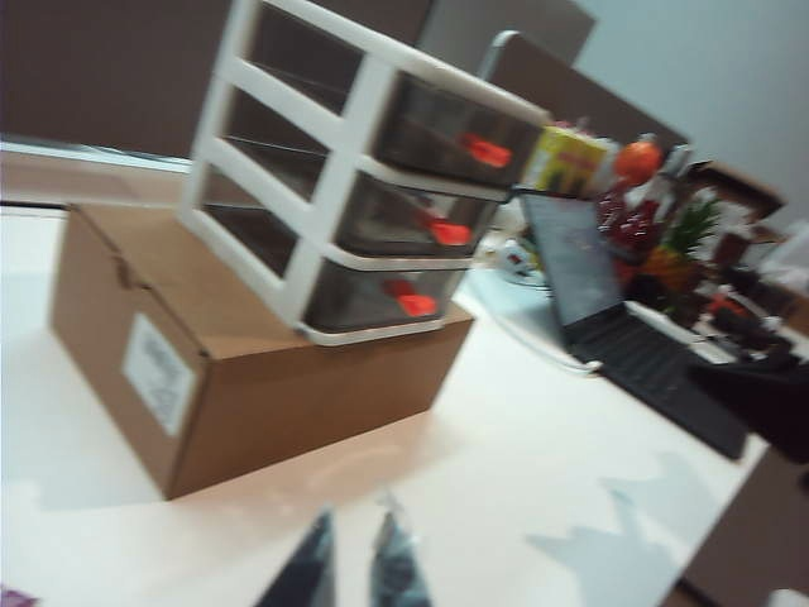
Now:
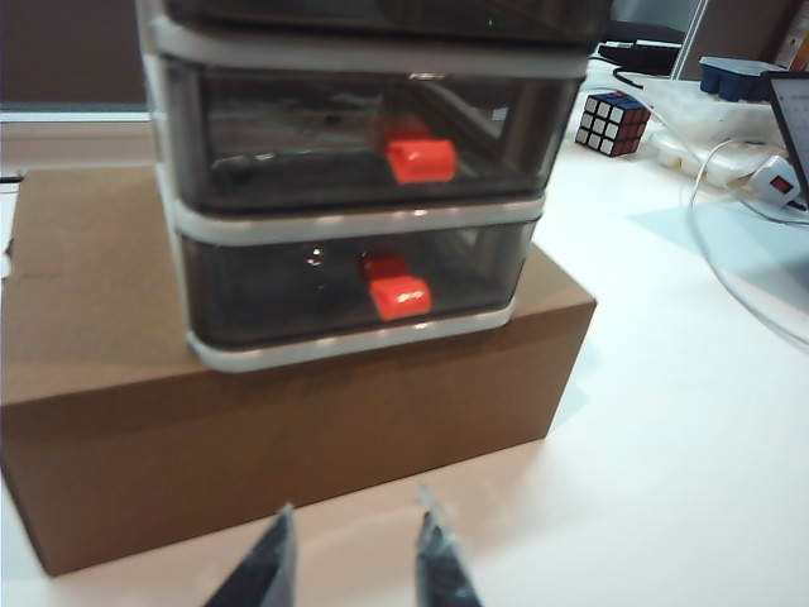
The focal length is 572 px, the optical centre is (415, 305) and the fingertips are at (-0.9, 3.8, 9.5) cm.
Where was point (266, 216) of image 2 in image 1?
[372, 256]
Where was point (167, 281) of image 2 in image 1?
[247, 293]
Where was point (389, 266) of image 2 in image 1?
[405, 289]
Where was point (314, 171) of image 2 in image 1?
[394, 234]
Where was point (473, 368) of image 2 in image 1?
[419, 355]
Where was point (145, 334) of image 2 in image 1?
[262, 323]
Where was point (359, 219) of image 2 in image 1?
[411, 261]
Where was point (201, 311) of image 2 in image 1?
[315, 308]
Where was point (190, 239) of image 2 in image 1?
[335, 264]
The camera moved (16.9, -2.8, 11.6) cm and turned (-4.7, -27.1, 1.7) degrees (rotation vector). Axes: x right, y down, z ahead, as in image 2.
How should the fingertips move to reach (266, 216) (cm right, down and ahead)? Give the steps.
Same point in image 1: (372, 256)
Lens distortion: small
Without the rotation = (372, 256) rotated by (4.7, 27.1, -1.7) degrees = (654, 198)
Shift in x = 654 - 266 = 388 px
Pixels from centre = 654 - 415 = 239 px
Depth = (focal length * move right - pixels from centre * move ahead) / shift = (572 * 16.9 - 239 * 11.6) / 388 = (9666.8 - 2772.4) / 388 = 6894.4 / 388 = 17.8 cm
Right of the camera = (x - centre x) * depth / focal length = (266 - 415) * 17.8 / 572 = -4.6 cm
Down from the camera = (y - centre y) * depth / focal length = (216 - 305) * 17.8 / 572 = -2.8 cm
Offset = (right, down, depth) - fingertips = (-4.6, -2.8, 17.8) - (-0.9, 3.8, 9.5) = (-3.7, -6.6, 8.3) cm
Between the fingers? no
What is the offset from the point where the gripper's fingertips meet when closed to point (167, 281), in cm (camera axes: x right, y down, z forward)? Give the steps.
Same point in image 1: (247, 293)
Lens distortion: small
Without the rotation = (247, 293) rotated by (4.7, 27.1, -1.7) degrees = (522, 247)
Shift in x = 522 - 167 = 355 px
Pixels from centre = 522 - 415 = 107 px
Depth = (focal length * move right - pixels from centre * move ahead) / shift = (572 * 16.9 - 107 * 11.6) / 355 = (9666.8 - 1241.2) / 355 = 8425.6 / 355 = 23.7 cm
Right of the camera = (x - centre x) * depth / focal length = (167 - 415) * 23.7 / 572 = -10.3 cm
Down from the camera = (y - centre y) * depth / focal length = (281 - 305) * 23.7 / 572 = -1.0 cm
Offset = (right, down, depth) - fingertips = (-10.3, -1.0, 23.7) - (-0.9, 3.8, 9.5) = (-9.4, -4.8, 14.2) cm
Between the fingers? no
